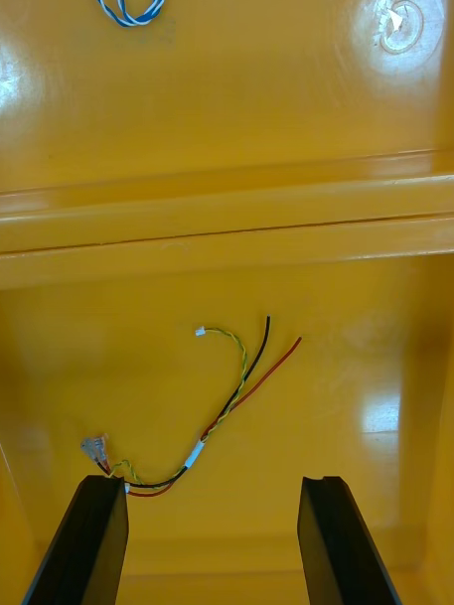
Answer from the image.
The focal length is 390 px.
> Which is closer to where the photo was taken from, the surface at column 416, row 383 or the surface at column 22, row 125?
the surface at column 22, row 125
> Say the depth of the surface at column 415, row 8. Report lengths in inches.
approximately 7.0 inches
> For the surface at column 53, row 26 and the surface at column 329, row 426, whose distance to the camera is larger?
the surface at column 329, row 426
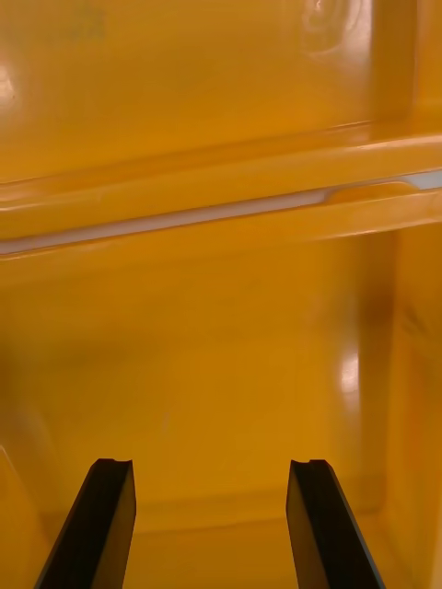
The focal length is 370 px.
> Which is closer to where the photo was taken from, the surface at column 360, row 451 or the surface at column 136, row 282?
the surface at column 136, row 282
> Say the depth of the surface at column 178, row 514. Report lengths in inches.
approximately 12.5 inches
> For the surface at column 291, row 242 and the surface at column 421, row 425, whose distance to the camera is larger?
the surface at column 421, row 425
